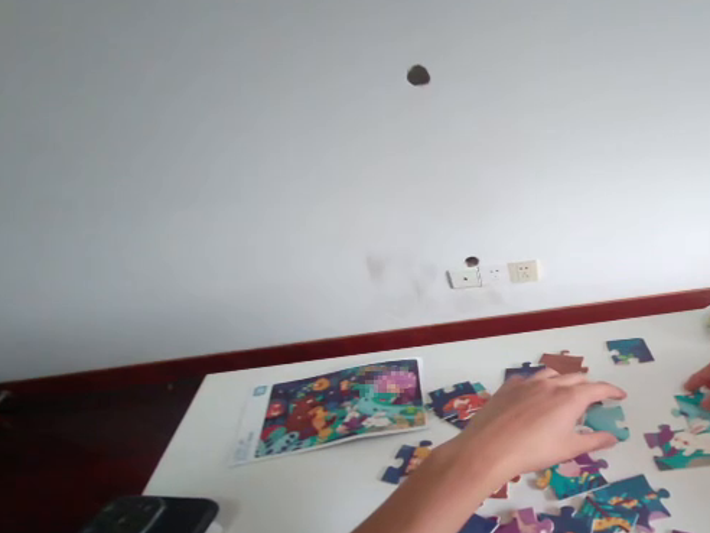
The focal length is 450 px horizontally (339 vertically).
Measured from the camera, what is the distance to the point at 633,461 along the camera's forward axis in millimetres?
279

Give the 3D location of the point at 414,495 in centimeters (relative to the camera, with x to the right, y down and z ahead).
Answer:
(2.4, 17.6, 24.6)

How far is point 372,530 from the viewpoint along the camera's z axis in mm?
242

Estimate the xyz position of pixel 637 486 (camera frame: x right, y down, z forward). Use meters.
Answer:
(0.198, 0.214, 0.259)

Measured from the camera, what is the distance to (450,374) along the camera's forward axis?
45.4cm

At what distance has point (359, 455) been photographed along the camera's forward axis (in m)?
0.391

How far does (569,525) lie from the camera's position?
249 mm

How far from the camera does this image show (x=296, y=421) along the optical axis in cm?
46.3

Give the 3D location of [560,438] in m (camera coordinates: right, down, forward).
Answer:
(0.130, 0.153, 0.267)

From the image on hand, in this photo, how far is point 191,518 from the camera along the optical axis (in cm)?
34.7

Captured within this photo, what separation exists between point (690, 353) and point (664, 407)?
0.320 feet

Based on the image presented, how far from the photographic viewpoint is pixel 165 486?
443mm

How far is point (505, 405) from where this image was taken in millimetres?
289
